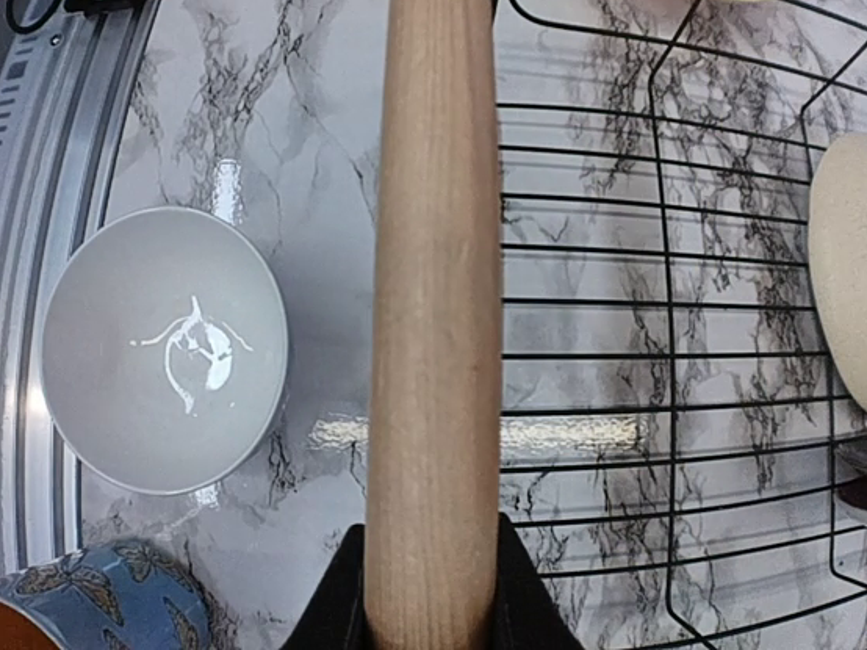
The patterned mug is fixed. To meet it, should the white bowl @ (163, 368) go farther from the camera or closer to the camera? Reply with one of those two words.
closer
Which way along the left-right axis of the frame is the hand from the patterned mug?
right
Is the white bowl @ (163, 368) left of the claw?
yes
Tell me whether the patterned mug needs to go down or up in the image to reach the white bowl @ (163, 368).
up
